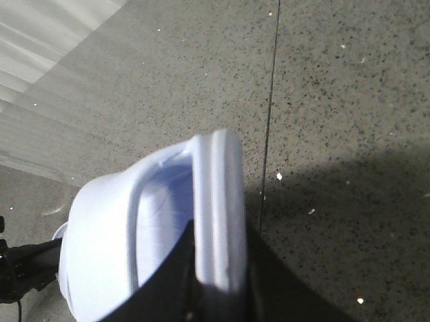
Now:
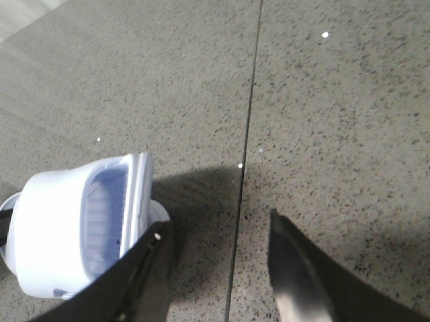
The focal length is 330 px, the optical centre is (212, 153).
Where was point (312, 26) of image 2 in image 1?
[328, 37]
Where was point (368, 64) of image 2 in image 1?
[388, 80]
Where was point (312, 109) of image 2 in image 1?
[329, 132]
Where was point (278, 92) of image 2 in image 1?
[295, 112]
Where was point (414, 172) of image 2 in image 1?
out of view
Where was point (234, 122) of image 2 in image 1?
[253, 146]
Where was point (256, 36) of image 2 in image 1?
[274, 51]
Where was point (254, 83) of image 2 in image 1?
[272, 103]
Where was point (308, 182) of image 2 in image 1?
[327, 213]
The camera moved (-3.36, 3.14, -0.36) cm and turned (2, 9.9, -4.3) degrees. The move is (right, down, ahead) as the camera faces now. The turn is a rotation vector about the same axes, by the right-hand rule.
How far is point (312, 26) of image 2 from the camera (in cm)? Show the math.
Match in image 1: (328, 37)
Lens distortion: small
Corrected for the turn = (328, 37) rotated by (-2, -9.9, 4.3) degrees = (274, 61)
Disparity in x = 274 − 312 = -38 px
Pixels from centre = 274 − 212 = 62 px
Depth = (focal length × move right − pixels from centre × move ahead) / disparity = (330 × (-3.36) − 62 × (-0.36)) / (-38) = (-1108.8 − (-22.32)) / (-38) = -1086.48 / (-38) = 28.6 cm
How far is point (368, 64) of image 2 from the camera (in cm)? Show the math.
Match in image 1: (388, 80)
Lens distortion: small
Corrected for the turn = (388, 80) rotated by (-2, -9.9, 4.3) degrees = (324, 107)
Disparity in x = 324 − 368 = -44 px
Pixels from centre = 324 − 212 = 112 px
Depth = (focal length × move right − pixels from centre × move ahead) / disparity = (330 × (-3.36) − 112 × (-0.36)) / (-44) = (-1108.8 − (-40.32)) / (-44) = -1068.48 / (-44) = 24.3 cm
